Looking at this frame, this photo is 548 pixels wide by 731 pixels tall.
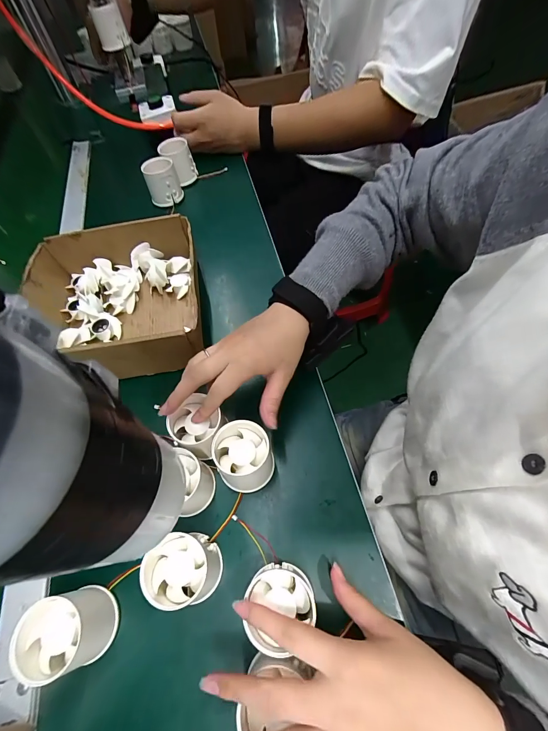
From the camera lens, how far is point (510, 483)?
0.20 metres

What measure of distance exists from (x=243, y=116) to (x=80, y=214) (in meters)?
0.34

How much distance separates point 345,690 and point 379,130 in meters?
0.77

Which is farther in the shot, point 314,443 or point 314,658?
point 314,443

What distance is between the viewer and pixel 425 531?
263 millimetres

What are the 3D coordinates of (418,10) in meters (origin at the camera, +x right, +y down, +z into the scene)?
(0.194, -0.477, 0.478)

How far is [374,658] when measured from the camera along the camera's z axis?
0.17 metres

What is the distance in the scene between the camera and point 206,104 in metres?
0.57

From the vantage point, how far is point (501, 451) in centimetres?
21.0

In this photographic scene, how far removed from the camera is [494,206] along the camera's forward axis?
23.9 cm

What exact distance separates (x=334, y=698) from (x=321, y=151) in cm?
75.1

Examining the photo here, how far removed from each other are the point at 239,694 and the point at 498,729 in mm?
140

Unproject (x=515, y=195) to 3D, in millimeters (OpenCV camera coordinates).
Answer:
(162, -112, 228)

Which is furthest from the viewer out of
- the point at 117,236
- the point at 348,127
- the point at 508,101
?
the point at 508,101

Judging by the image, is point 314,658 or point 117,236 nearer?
point 314,658

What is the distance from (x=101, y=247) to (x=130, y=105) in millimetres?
433

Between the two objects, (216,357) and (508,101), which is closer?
(216,357)

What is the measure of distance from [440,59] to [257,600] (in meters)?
0.72

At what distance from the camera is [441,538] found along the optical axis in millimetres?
239

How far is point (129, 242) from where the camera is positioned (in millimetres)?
442

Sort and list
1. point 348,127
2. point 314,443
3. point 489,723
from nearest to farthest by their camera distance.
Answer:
point 489,723 < point 314,443 < point 348,127

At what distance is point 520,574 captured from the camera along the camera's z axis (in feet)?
0.60

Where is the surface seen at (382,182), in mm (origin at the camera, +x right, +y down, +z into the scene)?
(109, -183, 342)
